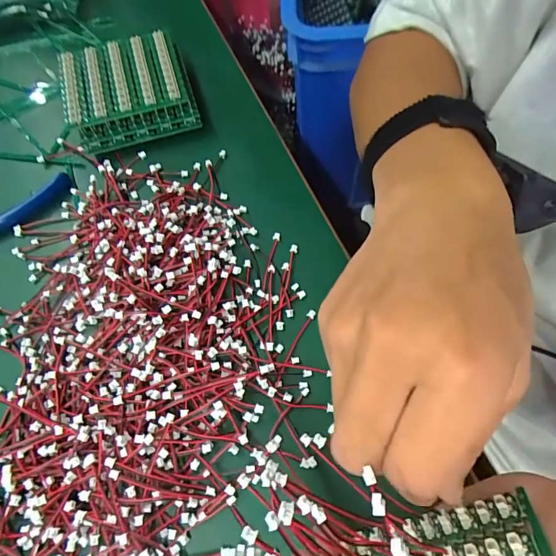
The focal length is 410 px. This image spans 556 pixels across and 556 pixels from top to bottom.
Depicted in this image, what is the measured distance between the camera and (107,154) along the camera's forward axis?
0.307 meters

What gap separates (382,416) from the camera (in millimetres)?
129

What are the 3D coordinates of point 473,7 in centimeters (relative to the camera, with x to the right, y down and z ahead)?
(11.3, -15.6, 23.7)

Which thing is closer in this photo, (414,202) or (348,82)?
(414,202)

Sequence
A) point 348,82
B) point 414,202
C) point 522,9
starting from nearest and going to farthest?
point 414,202
point 522,9
point 348,82

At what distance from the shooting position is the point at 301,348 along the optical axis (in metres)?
0.246

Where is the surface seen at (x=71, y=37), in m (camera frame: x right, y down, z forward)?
(-0.184, -0.215, 0.366)

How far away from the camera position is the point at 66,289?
0.254 m

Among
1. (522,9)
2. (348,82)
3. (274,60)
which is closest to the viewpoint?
(522,9)

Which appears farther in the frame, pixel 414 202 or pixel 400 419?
pixel 414 202

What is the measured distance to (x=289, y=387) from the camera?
235mm

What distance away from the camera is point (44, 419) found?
0.725 feet

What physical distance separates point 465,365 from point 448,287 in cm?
2.8

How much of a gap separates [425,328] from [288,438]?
0.437ft

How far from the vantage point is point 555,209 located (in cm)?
21.2

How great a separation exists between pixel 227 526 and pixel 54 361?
0.443ft

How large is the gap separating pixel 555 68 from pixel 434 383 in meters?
0.199

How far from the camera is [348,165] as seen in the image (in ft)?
1.977

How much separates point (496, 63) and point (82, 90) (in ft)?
0.921

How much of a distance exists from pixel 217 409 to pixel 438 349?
0.461 feet

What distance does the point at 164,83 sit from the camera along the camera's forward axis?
0.301 metres

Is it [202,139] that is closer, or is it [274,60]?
[202,139]

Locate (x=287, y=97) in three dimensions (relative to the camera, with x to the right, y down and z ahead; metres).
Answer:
(0.018, -0.339, 0.771)
